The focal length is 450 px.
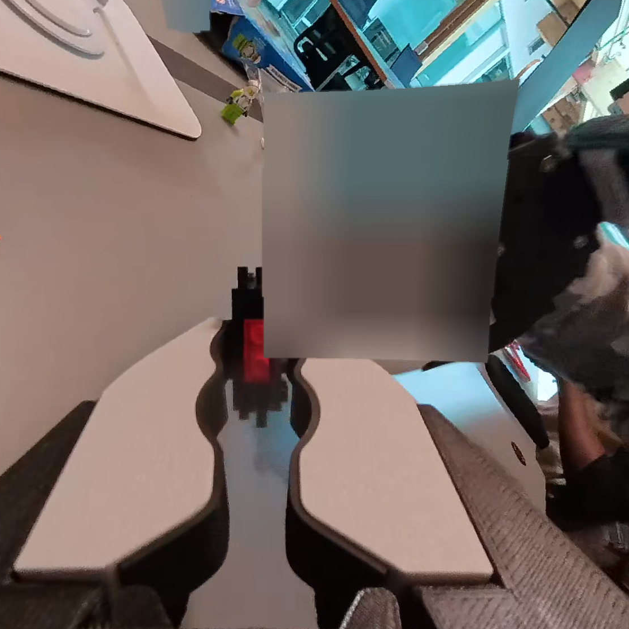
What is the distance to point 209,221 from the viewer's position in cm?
31.6

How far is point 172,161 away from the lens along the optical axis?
32.2 centimetres

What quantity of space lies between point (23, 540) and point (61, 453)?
18 millimetres

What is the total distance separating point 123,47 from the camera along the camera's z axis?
0.350 meters

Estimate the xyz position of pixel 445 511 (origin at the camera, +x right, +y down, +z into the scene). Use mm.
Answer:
(20, 31, 72)

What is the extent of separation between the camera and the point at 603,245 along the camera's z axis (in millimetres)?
314

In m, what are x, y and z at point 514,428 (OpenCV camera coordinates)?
(0.296, 0.176, 0.714)

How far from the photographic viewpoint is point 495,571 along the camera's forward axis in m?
0.064

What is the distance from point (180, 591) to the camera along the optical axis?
6.7cm

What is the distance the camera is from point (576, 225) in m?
0.232

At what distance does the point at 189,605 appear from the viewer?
0.483 feet

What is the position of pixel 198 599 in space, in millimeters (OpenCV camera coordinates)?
(-42, 103, 151)

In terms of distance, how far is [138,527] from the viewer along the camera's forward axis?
6.3 centimetres
